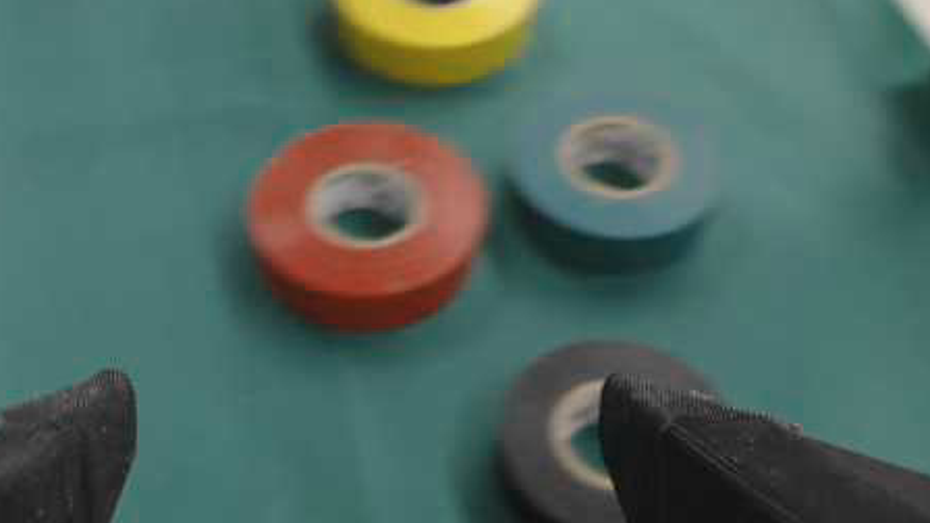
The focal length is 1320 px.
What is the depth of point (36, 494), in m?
0.13
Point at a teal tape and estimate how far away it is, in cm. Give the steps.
Location: (613, 171)
Edges: (515, 182), (717, 182)
Size in the image = 717 - 515 = 202 px
Real size ≈ 6.6 cm
Depth = focal length × real size / size in the image = 1320 × 6.6 / 202 = 43.1 cm
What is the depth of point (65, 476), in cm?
13.8
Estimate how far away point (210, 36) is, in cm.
49.8
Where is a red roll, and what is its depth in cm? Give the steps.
Location: (383, 169)
Edges: (250, 226), (484, 226)
Size in the image = 484 - 250 = 234 px
Real size ≈ 7.4 cm
Depth = focal length × real size / size in the image = 1320 × 7.4 / 234 = 41.7 cm
